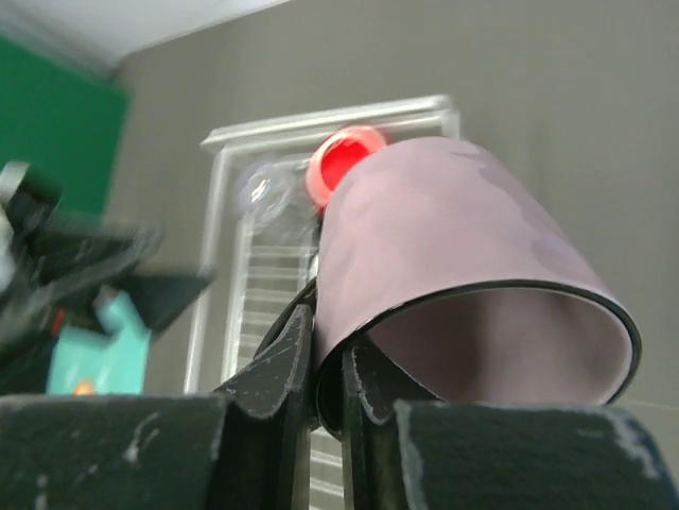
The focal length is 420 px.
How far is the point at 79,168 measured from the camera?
0.698 m

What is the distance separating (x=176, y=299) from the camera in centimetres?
36.3

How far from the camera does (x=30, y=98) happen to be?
2.090ft

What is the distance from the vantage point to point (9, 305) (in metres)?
0.273

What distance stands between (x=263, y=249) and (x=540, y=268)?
475mm

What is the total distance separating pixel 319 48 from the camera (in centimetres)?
57.8

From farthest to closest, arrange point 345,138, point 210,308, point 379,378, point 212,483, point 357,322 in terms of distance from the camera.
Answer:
point 210,308, point 345,138, point 357,322, point 379,378, point 212,483

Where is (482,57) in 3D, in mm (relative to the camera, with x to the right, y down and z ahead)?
(162, -227, 468)

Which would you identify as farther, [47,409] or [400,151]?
[400,151]

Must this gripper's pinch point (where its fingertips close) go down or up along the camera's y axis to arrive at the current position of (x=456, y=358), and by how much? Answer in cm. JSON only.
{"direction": "down", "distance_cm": 1.9}

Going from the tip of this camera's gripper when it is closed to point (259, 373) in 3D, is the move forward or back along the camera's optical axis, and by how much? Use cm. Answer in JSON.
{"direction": "back", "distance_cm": 6.2}

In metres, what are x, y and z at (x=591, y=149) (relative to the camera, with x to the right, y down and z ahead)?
(0.245, -0.106, 0.400)

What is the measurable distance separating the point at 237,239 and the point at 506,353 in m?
0.470

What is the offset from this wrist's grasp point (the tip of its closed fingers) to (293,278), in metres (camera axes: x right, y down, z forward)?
(-0.054, 0.005, 0.371)

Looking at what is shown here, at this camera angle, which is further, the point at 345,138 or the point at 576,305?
the point at 345,138

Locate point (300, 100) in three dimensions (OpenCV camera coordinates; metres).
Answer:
(-0.053, -0.218, 0.574)

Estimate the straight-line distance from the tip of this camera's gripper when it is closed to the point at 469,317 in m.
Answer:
0.058

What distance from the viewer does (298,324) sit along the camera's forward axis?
121 millimetres

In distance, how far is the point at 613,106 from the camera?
39.8 centimetres

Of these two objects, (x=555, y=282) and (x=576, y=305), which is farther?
(x=576, y=305)

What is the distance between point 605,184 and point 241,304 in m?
0.431

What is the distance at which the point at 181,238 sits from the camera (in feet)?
2.042

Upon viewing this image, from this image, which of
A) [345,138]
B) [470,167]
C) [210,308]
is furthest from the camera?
[210,308]

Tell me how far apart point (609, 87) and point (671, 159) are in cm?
9.2

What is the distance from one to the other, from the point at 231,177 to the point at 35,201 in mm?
281

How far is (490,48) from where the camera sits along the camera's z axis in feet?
1.529

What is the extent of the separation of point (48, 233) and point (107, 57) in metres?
0.694
